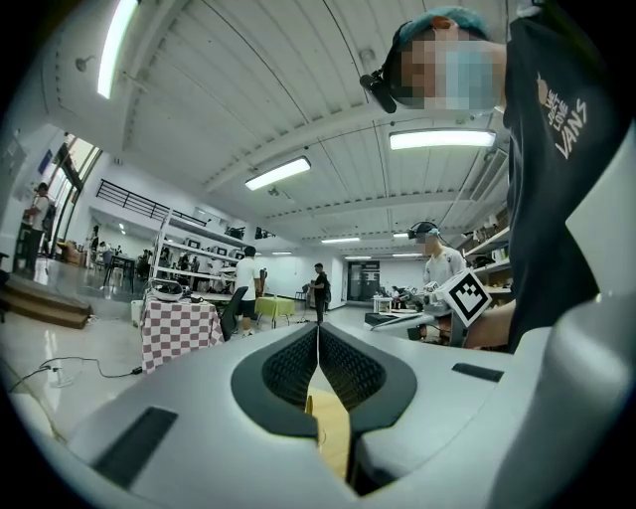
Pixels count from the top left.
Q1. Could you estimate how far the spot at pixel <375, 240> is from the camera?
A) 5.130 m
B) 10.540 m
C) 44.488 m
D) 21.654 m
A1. A

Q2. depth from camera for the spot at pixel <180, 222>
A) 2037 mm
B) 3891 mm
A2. A

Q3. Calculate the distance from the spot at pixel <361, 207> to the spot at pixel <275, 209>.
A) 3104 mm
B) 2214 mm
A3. B

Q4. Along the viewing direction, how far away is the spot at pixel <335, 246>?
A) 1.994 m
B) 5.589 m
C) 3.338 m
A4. B

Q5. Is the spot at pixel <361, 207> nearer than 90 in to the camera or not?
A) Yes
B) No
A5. B

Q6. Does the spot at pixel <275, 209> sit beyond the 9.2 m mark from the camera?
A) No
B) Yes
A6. A

